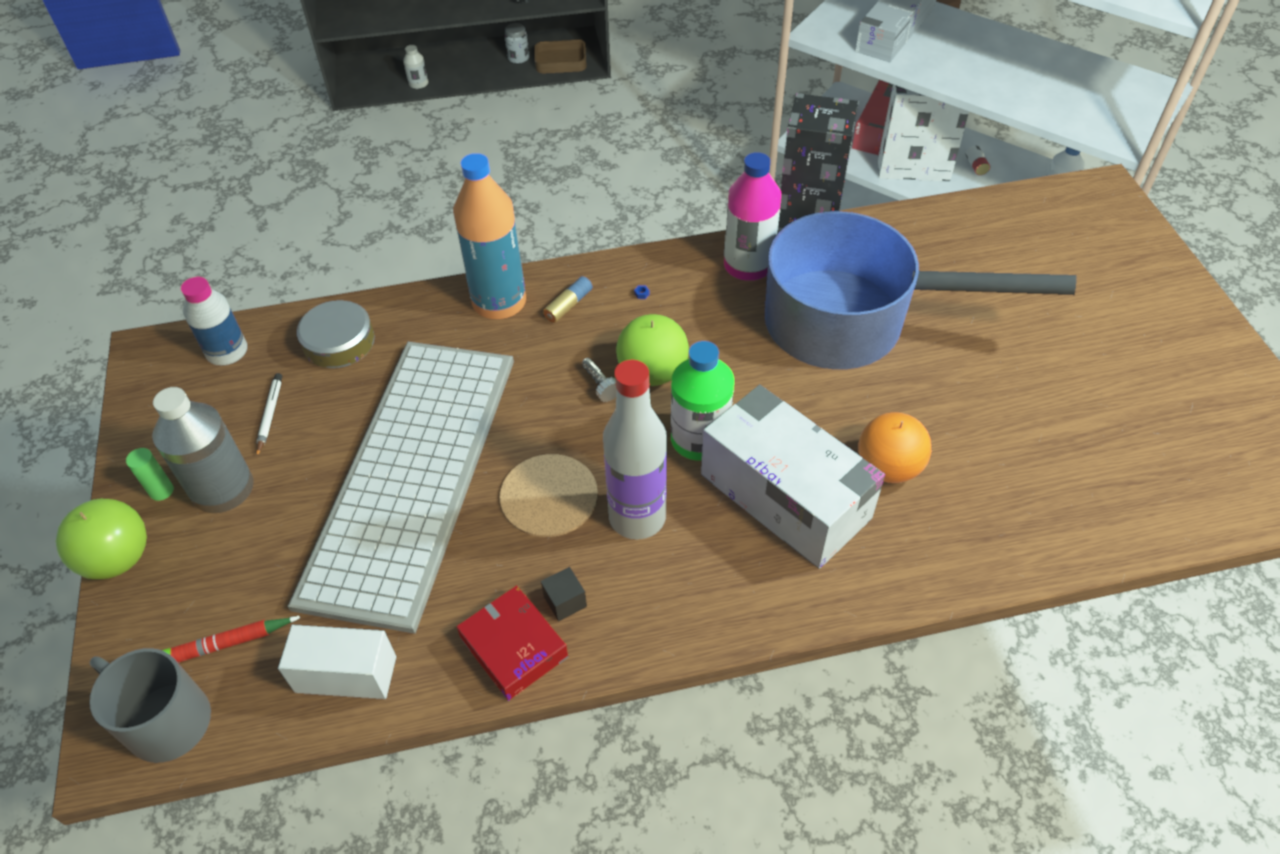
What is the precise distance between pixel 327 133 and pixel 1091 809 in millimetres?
2398

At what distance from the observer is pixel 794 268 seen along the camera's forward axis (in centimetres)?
128.8

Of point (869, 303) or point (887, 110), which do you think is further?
point (887, 110)

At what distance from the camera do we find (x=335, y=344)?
1.203 metres

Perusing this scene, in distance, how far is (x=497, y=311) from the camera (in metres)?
1.261

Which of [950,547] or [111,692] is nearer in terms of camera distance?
[111,692]

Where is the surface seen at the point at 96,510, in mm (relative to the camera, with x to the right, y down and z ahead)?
(-536, 82, 1022)

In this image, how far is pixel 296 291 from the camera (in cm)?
243.5

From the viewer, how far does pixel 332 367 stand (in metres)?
1.220

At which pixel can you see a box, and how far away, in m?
(338, 661), 0.938 m

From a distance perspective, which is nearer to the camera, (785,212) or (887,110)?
(785,212)

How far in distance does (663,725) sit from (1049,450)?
0.903 metres

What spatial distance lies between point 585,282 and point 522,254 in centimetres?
126.1

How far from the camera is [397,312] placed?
1281 millimetres

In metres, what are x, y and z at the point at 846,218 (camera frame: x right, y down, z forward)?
(0.247, -0.250, 1.241)

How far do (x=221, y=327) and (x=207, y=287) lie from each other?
2.03 inches

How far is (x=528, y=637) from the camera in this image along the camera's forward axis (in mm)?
979

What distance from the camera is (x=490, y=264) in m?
1.199
